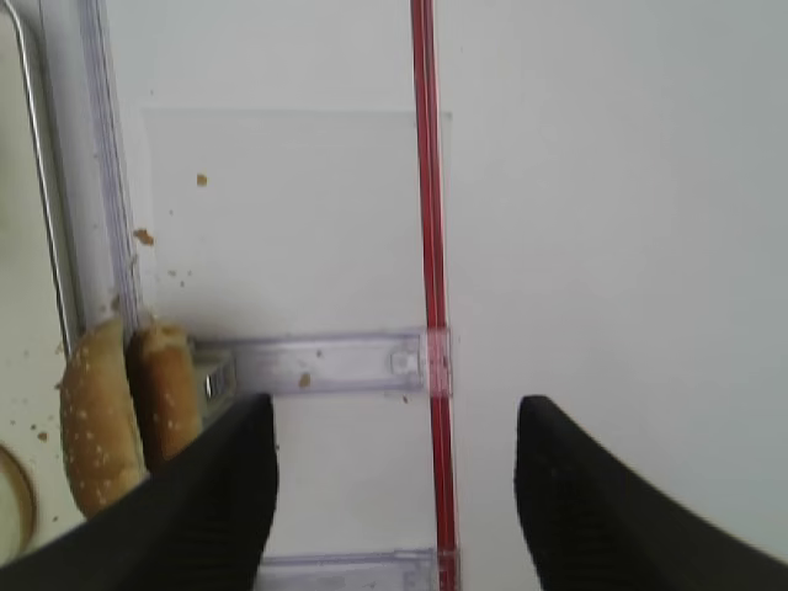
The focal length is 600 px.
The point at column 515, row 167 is 0 centimetres above the table.
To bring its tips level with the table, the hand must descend 20 centimetres.
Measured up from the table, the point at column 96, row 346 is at 8 centimetres.
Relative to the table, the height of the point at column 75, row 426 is 9 centimetres.
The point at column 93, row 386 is 9 centimetres above the table.
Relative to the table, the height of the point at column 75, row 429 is 9 centimetres.
